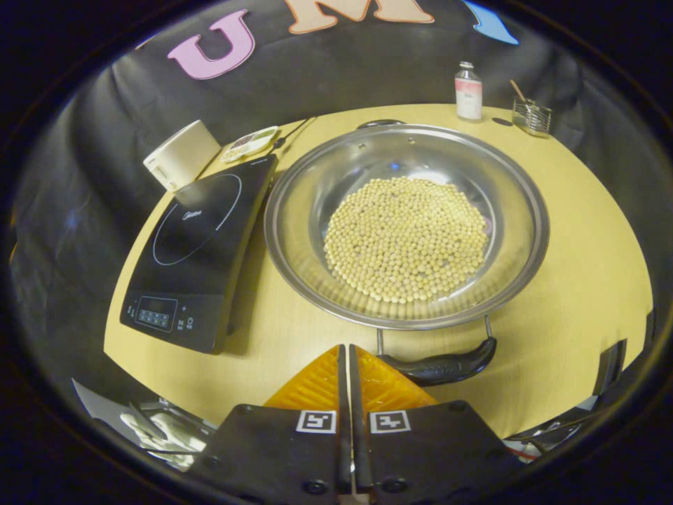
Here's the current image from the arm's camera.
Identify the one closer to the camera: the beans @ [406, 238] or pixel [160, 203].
The beans @ [406, 238].
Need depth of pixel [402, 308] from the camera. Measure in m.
0.191 metres.
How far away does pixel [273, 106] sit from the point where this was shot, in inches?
20.1 inches.
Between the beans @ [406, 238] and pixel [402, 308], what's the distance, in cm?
9.2 centimetres.
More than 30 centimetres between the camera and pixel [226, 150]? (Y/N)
Y.
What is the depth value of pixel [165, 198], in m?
0.576 metres.
